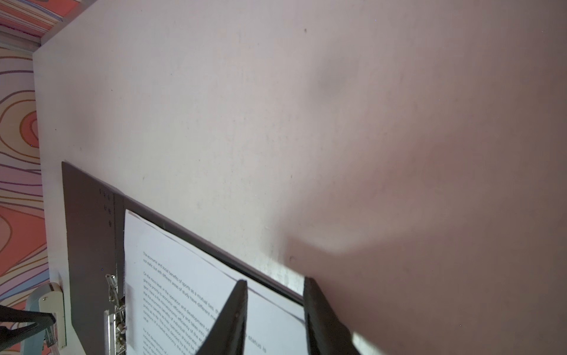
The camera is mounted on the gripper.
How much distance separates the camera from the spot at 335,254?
It's 8.8 centimetres away.
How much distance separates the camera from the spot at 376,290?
It's 8.0 centimetres away.
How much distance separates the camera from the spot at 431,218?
It's 6.8 centimetres away.
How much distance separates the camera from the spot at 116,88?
It's 20.5 centimetres away.
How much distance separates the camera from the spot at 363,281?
It's 8.3 centimetres away.
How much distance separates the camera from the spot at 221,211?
It's 12.8 centimetres away.
